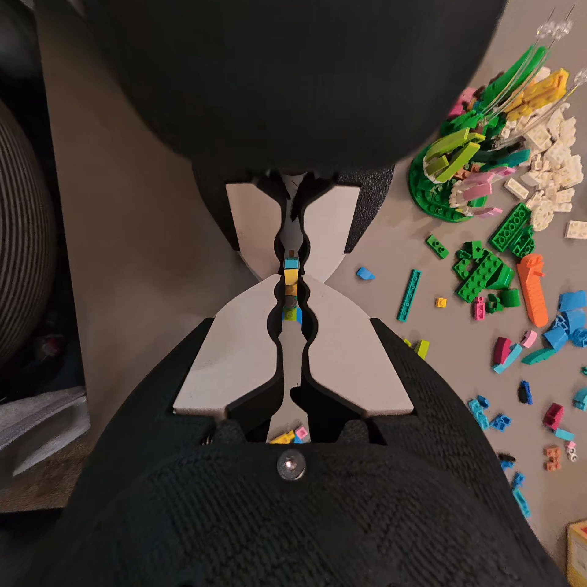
**Question:** Estimate the camera's range to the surface at (27, 207). In centimeters, please. Use a full sentence.
**Answer:** From the look of it, the surface at (27, 207) is 19.1 centimetres from the camera.

**Question:** Estimate the camera's range to the surface at (387, 313). In centimeters, please. Use a full sentence.
**Answer:** From the look of it, the surface at (387, 313) is 22.2 centimetres from the camera.

**Question:** Estimate the camera's range to the surface at (264, 560). In centimeters, please. Use a full sentence.
**Answer:** From the look of it, the surface at (264, 560) is 3.9 centimetres from the camera.

